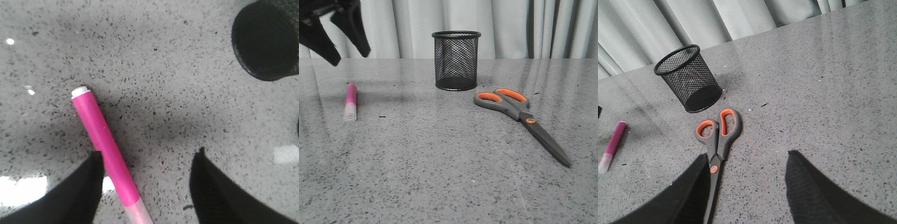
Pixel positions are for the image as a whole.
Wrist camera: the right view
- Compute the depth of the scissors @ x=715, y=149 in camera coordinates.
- Around 32.6 cm
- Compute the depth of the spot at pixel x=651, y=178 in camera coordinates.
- Around 34.4 cm
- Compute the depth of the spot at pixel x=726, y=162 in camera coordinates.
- Around 31.1 cm
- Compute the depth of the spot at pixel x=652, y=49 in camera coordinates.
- Around 74.7 cm
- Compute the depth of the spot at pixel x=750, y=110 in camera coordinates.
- Around 37.6 cm
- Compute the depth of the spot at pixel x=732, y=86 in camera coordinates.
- Around 45.9 cm
